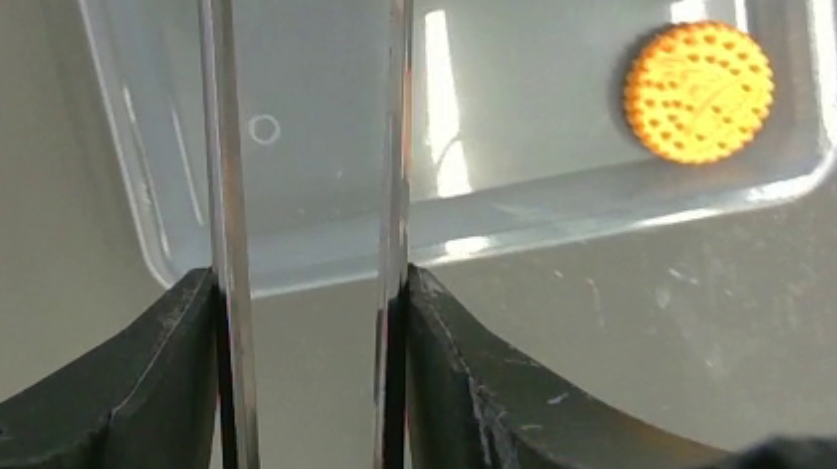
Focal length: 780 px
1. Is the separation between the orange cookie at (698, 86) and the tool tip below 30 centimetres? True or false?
True.
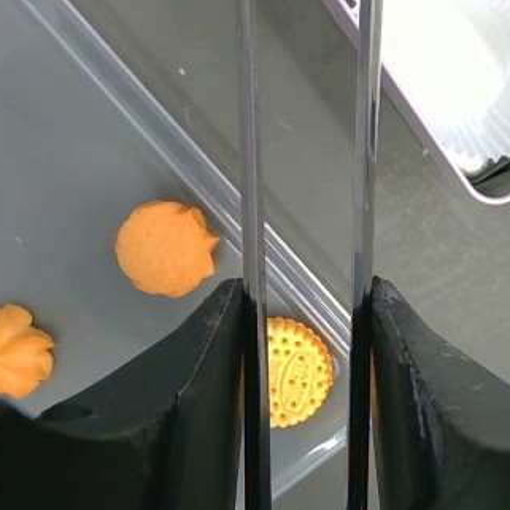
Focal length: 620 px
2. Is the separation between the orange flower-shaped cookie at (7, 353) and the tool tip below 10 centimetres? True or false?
False.
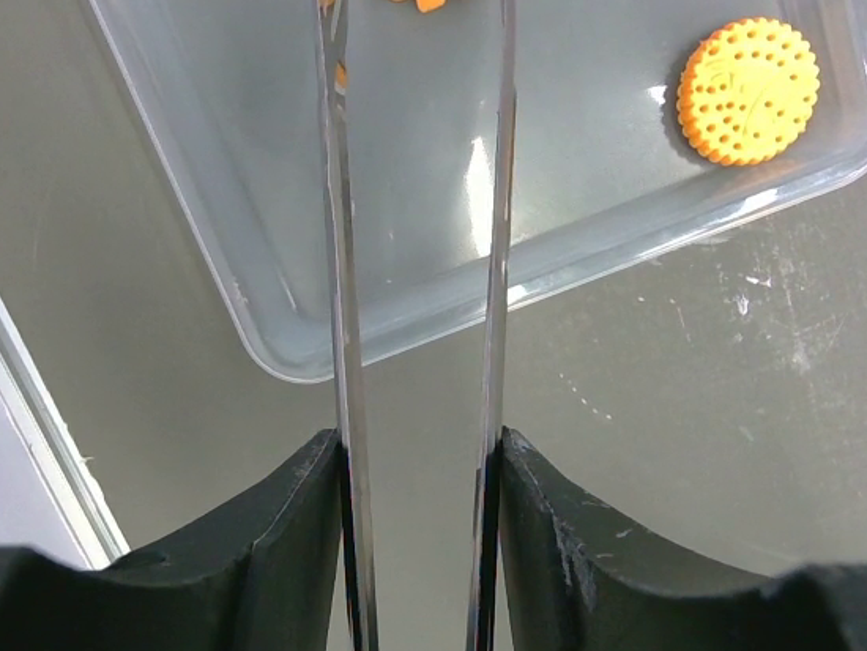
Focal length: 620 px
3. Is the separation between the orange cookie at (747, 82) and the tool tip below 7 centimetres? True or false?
False.
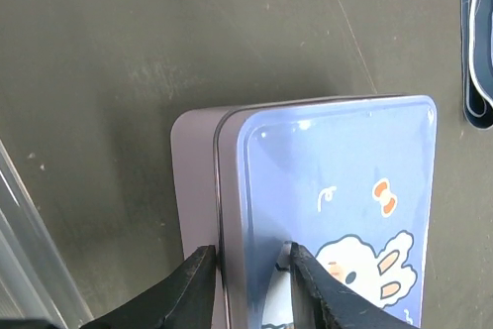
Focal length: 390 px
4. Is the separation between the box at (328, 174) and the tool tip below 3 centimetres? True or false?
False.
